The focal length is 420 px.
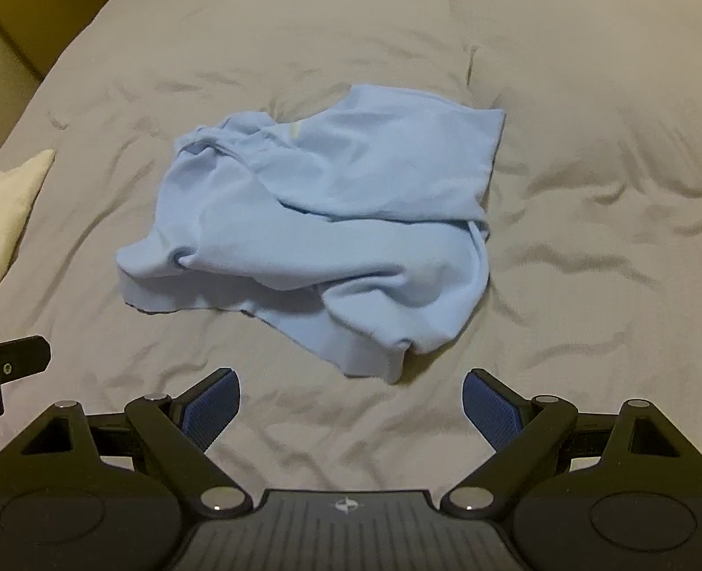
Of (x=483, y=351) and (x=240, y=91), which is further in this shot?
(x=240, y=91)

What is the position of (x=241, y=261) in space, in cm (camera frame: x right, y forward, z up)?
(-11.3, 42.2, 2.5)

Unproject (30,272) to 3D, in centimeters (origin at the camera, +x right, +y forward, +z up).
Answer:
(-58.1, 59.9, 2.4)

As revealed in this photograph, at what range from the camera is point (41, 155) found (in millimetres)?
701

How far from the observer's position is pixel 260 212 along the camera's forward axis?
45.9 centimetres

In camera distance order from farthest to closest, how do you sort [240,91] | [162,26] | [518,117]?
[162,26], [240,91], [518,117]

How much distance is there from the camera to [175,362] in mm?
464

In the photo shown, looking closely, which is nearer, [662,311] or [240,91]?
[662,311]

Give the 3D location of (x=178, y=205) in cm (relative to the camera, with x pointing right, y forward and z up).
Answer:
(-22.8, 51.8, 10.6)

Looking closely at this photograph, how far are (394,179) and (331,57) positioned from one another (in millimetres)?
321

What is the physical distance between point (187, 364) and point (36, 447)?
41.7 centimetres

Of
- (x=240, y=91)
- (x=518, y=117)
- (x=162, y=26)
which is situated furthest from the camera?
(x=162, y=26)

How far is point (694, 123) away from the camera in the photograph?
41.8cm

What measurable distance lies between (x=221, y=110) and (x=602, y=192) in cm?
60.4

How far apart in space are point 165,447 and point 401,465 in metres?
0.344

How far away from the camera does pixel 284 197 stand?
20.60 inches

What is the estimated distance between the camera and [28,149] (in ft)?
2.531

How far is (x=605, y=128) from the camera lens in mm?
463

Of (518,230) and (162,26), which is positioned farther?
(162,26)

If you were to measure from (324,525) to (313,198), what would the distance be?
0.490 m

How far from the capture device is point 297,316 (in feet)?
1.482

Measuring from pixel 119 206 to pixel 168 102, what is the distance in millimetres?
240

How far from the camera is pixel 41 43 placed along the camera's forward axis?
1448mm
